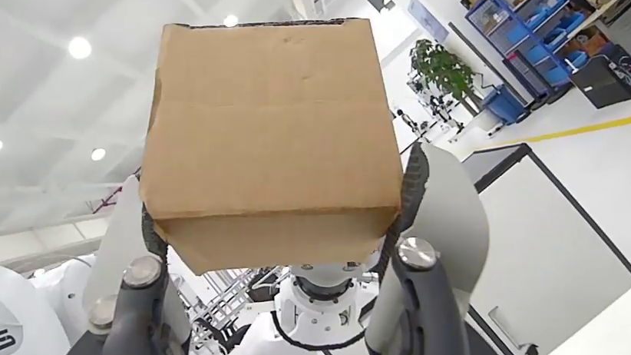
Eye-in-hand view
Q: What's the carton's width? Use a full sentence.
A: The span of the carton from edge to edge is 7.7 centimetres.
